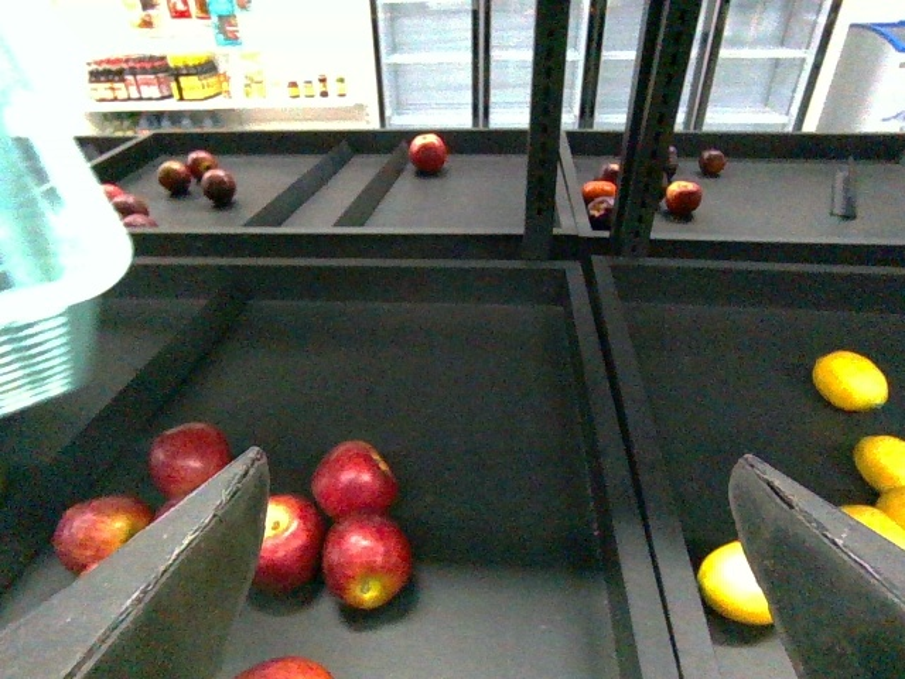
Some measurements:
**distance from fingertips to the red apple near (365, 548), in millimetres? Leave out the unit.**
417

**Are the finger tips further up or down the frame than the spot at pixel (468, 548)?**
up

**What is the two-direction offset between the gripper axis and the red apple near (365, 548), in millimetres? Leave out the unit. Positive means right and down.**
(-83, 321)

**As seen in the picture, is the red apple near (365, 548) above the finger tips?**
no

